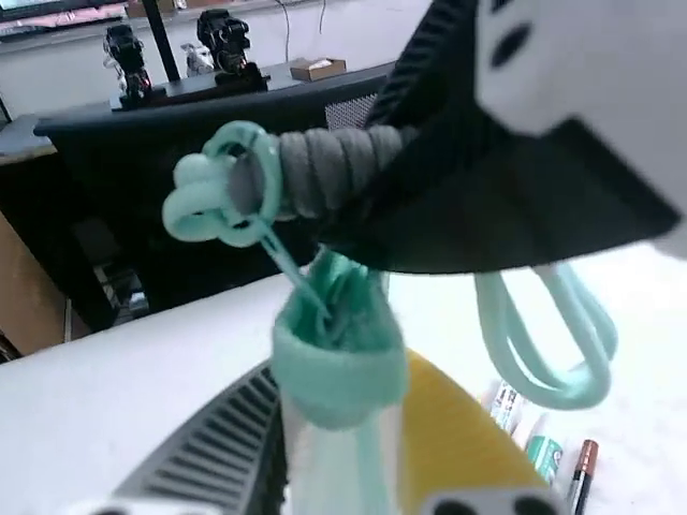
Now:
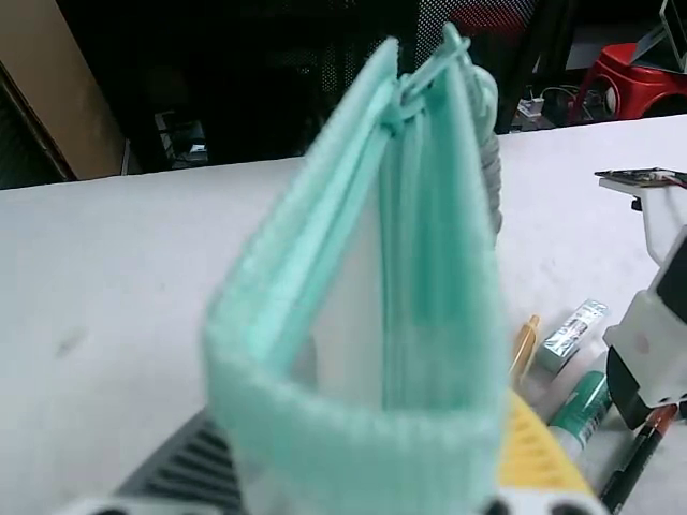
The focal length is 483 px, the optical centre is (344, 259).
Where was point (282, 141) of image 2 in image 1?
[218, 275]
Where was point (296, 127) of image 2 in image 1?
[229, 260]
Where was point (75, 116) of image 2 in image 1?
[12, 289]
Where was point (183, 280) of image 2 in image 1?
[134, 441]
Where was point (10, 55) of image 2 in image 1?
out of view
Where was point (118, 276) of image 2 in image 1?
[69, 452]
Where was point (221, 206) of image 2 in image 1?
[164, 356]
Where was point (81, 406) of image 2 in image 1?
out of view
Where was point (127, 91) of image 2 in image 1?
[62, 253]
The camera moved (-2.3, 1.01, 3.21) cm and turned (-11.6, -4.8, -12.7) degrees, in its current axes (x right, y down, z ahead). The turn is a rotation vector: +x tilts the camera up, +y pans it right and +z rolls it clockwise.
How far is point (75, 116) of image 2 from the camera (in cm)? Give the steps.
Same point in image 1: (12, 289)
Lens distortion: small
Without the rotation = (12, 289) rotated by (11.6, 4.8, 12.7) degrees = (74, 125)
Parallax in y = 125 - 116 = 9 px, too small to triangulate
Estimated depth: about 110.8 cm
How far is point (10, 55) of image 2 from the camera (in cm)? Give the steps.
Same point in image 1: out of view, so can't triangulate
Estimated depth: about 87.0 cm
